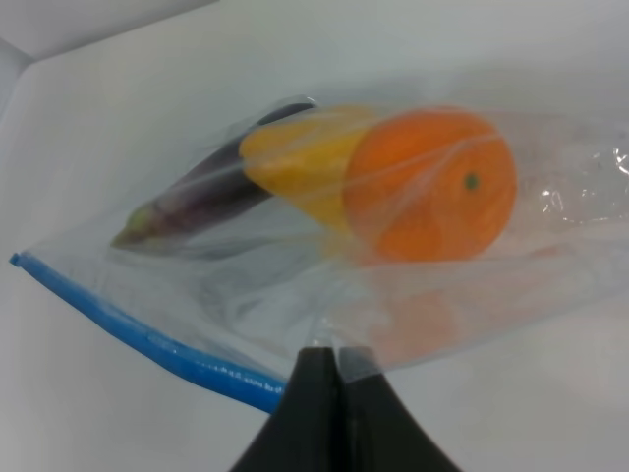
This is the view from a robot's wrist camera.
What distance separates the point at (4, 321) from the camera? 56 centimeters
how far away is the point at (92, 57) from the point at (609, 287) 56 centimeters
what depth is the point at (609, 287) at 26 centimeters
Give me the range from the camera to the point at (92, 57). 63 centimeters
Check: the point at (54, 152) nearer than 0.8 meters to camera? yes
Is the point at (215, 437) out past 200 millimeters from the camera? yes
